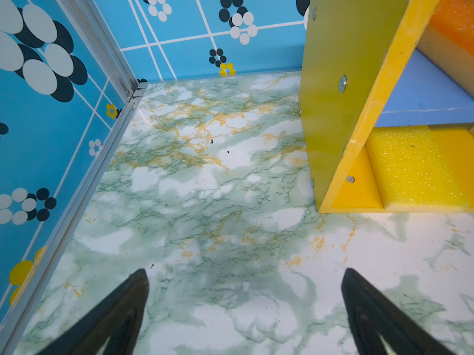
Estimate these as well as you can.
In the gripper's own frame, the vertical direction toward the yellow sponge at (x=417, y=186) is down.
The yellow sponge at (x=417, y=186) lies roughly 23 centimetres from the fingertips.
